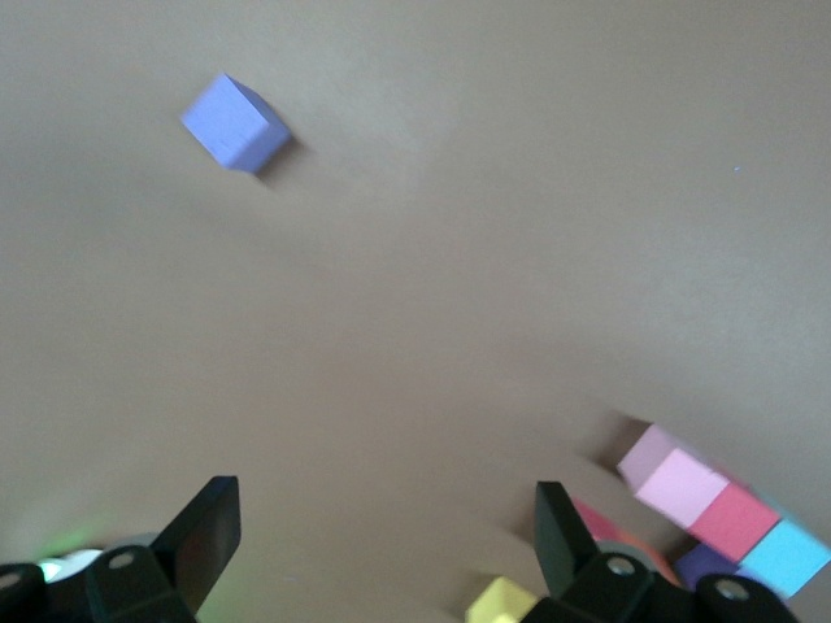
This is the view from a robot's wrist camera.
The gripper is lined up with the purple block located at column 229, row 117 once it moves 6in to the left and 9in up.
The gripper is lined up with the pink block located at column 736, row 519 once it moves 12in to the right and 6in down.
For the fingers to line up with the pink cube located at column 665, row 473, the hand should shift 9in to the right.
The approach-axis offset between the TCP and the pink cube located at column 665, row 473 is 11in.
Along the gripper's pointing direction, the purple block located at column 229, row 117 lies ahead of the fingertips by 12in.
